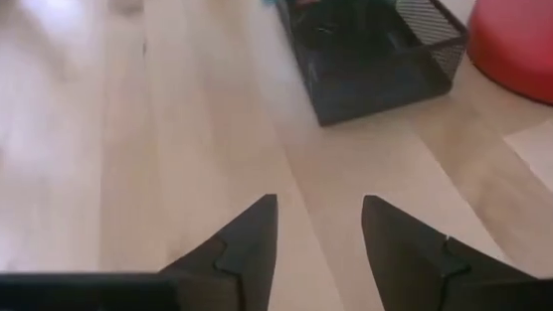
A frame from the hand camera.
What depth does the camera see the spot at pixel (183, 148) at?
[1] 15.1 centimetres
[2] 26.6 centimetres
2

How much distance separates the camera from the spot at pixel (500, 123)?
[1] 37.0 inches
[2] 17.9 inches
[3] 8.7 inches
3

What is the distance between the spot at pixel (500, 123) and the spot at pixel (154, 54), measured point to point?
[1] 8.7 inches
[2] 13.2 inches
2

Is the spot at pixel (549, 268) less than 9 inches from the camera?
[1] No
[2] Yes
2

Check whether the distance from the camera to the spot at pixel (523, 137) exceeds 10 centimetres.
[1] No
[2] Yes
2

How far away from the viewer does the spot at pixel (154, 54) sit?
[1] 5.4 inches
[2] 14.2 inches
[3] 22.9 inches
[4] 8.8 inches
2

